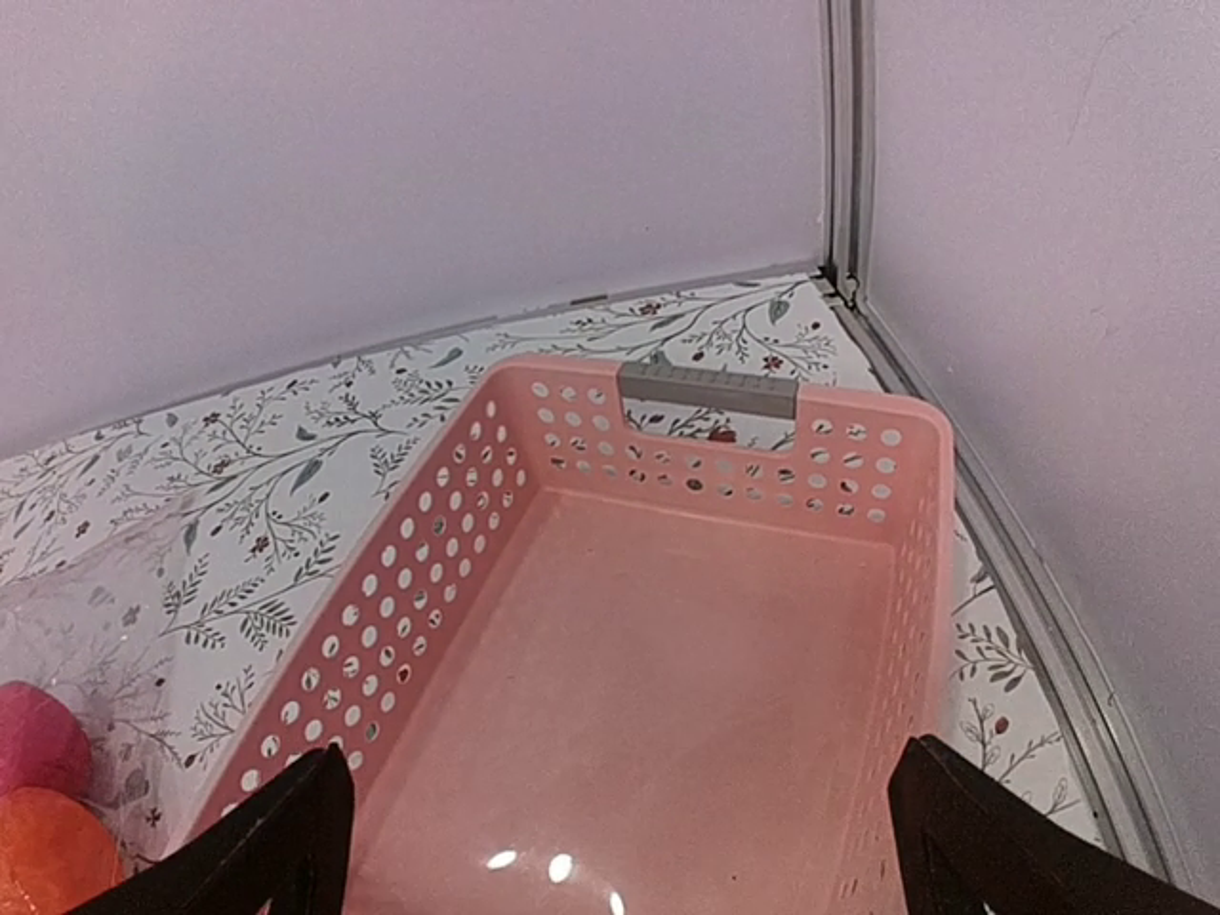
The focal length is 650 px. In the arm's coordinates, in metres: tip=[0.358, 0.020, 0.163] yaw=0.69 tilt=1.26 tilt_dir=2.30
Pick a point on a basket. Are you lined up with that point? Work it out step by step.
Basket: pixel (620, 668)
Going straight down, the gripper lands at: (684, 901)
Offset right in the image ≈ -0.020 m
Offset up in the image ≈ 0.102 m
Image right, in the arm's axes = (cos(yaw), sin(yaw)) = (cos(0.69), sin(0.69)) = (0.771, 0.637)
Image up, in the arm's axes = (-sin(yaw), cos(yaw)) = (-0.637, 0.771)
Move = offset right × image right + offset up × image up = -0.020 × (0.771, 0.637) + 0.102 × (-0.637, 0.771) = (-0.080, 0.066) m
New position = tip + move = (0.358, 0.020) + (-0.080, 0.066) = (0.278, 0.086) m
Length of the move = √((-0.080)² + 0.066²) = 0.104 m
Lined up (within 0.02 m)? 0.104 ≥ 0.02, so no
